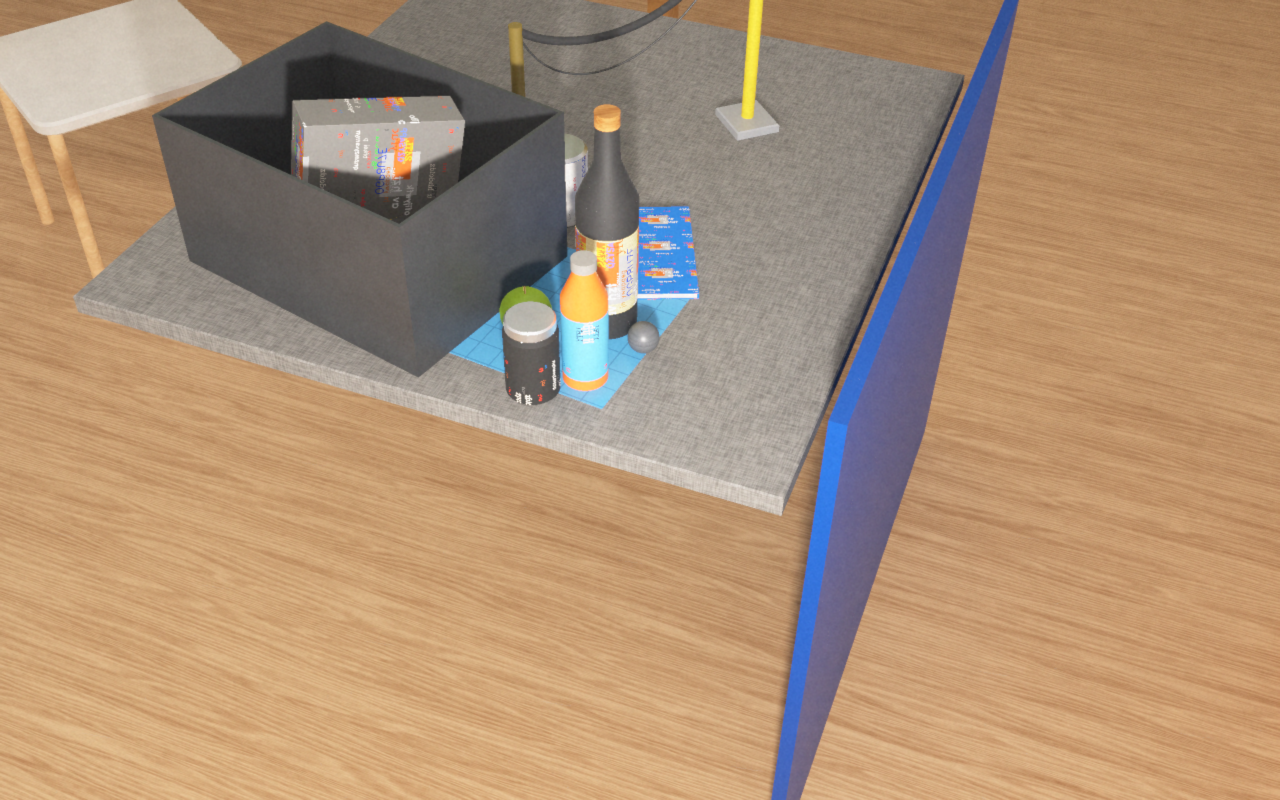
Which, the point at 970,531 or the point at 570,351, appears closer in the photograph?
the point at 570,351

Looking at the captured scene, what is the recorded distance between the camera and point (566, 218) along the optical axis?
1.780 metres

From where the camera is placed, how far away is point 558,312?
5.690 feet

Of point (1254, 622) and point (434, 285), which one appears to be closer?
point (434, 285)

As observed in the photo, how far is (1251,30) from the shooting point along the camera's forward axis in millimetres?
4012

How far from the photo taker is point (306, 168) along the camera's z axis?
1622 millimetres

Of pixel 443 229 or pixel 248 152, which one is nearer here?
pixel 443 229

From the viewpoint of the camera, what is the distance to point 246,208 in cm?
164.8

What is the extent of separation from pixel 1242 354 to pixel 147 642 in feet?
7.466

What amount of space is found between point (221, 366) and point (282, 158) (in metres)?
1.083

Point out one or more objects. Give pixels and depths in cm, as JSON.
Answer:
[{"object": "jar", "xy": [531, 353], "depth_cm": 154.4}, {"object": "bottle", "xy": [584, 325], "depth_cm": 155.7}]

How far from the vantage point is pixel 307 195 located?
155.7cm

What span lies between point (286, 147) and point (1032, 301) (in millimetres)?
1810

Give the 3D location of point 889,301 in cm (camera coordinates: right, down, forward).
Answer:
(28.1, -11.1, 153.5)

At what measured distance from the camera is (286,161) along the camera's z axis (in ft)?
6.144

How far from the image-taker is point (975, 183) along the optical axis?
224.7 centimetres

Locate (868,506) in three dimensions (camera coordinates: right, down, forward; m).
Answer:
(0.318, 0.148, 1.895)

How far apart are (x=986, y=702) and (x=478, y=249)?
47.23 inches
